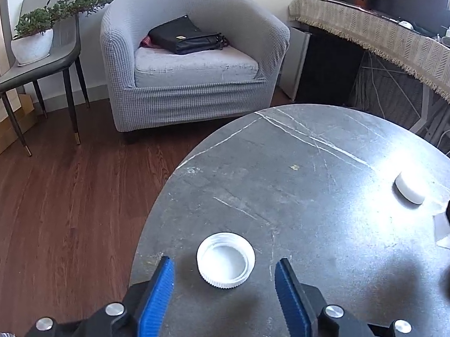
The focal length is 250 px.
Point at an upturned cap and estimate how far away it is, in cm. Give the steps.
Location: (226, 266)
Edge pixels: (196, 260), (255, 260)
Span in the image = 255 - 196 = 59 px
Physical span: about 3.2 cm
Distance from the camera = focal length * physical span / span in the image = 250 * 3.2 / 59 = 13.6 cm
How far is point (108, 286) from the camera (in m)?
0.612
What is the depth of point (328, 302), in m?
0.125
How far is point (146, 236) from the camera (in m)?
0.145
